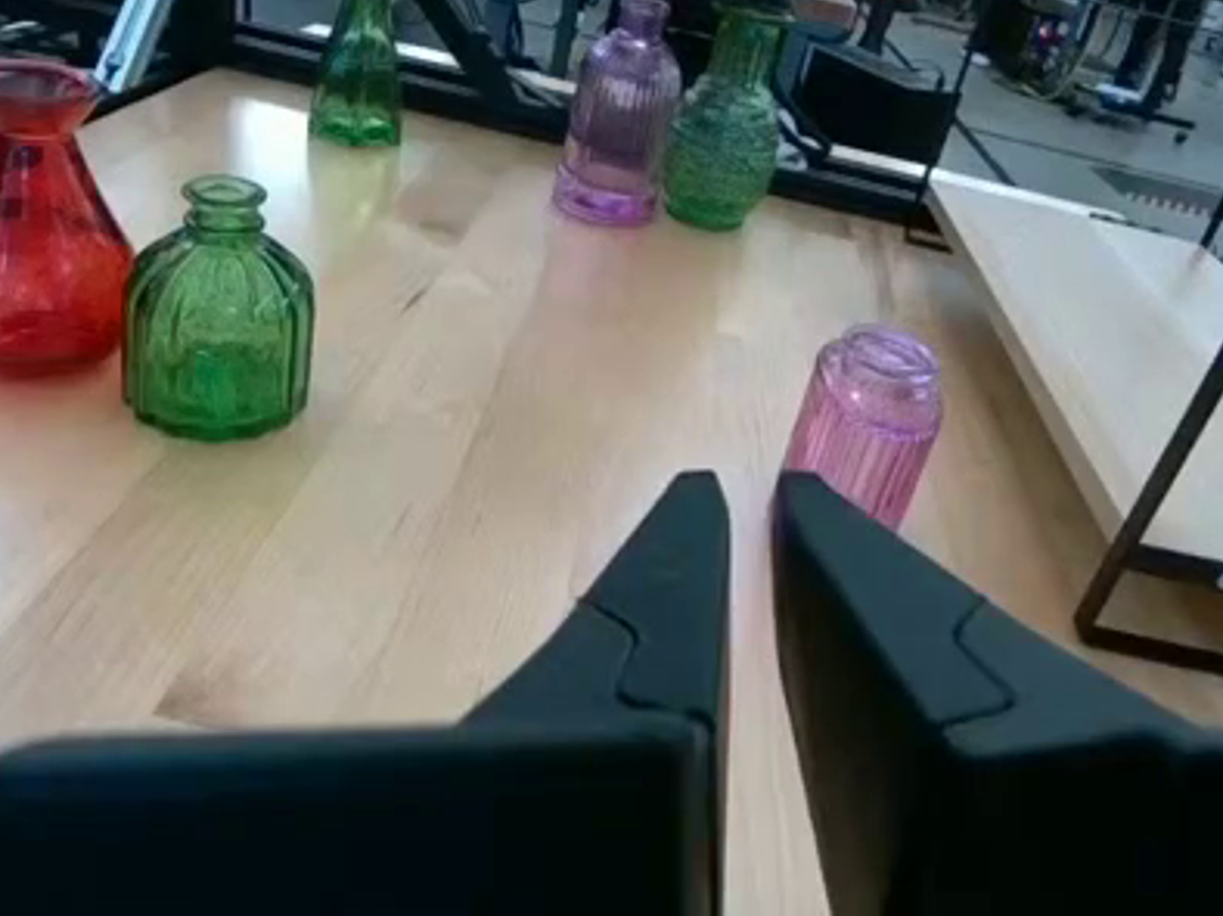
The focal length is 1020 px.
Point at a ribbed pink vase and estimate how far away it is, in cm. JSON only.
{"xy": [625, 94], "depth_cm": 58.4}
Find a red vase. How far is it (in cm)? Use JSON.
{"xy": [32, 253], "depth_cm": 34.3}
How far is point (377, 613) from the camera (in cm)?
29.2
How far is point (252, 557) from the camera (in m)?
0.30
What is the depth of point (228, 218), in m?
0.34
